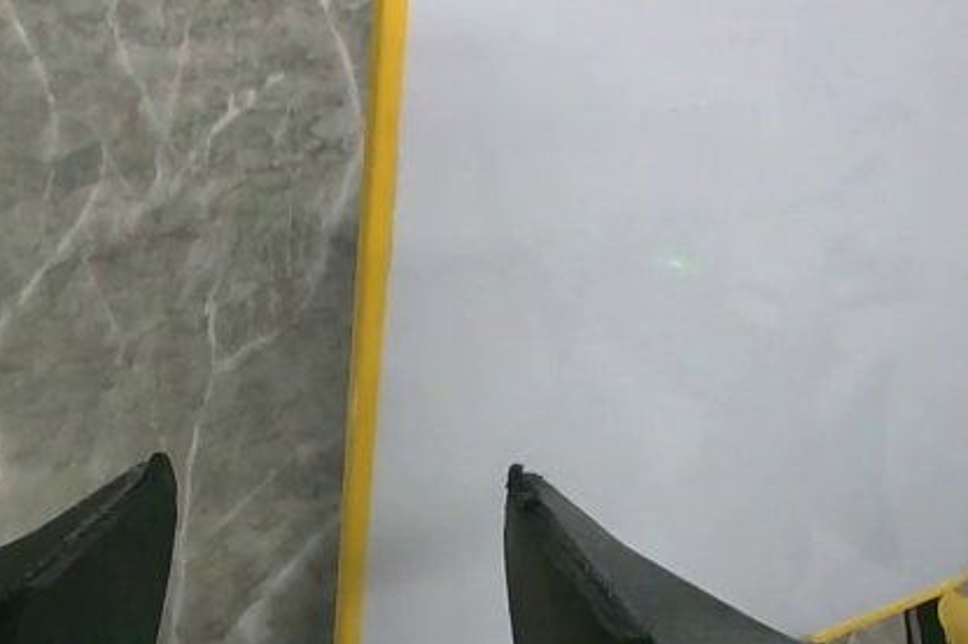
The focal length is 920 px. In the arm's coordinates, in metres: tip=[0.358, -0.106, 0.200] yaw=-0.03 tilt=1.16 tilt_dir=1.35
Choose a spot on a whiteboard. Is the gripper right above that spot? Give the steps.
Whiteboard: pixel (742, 204)
Going straight down, the gripper lands at: (148, 547)
Offset right in the picture ≈ 0.131 m
Offset up in the picture ≈ 0.091 m
Picture right, in the arm's axes = (cos(yaw), sin(yaw)) = (cos(-0.03), sin(-0.03)) = (1.000, -0.030)
Picture up, in the arm's axes = (-sin(yaw), cos(yaw)) = (0.030, 1.000)
Move = offset right * picture right + offset up * picture up = 0.131 * (1.000, -0.030) + 0.091 * (0.030, 1.000) = (0.134, 0.087) m
Goal = tip + move = (0.358, -0.106) + (0.134, 0.087) = (0.492, -0.019) m
Length of the move = sqrt(0.134^2 + 0.087^2) = 0.160 m
Lined up (within 0.02 m)? 0.160 >= 0.02, so no
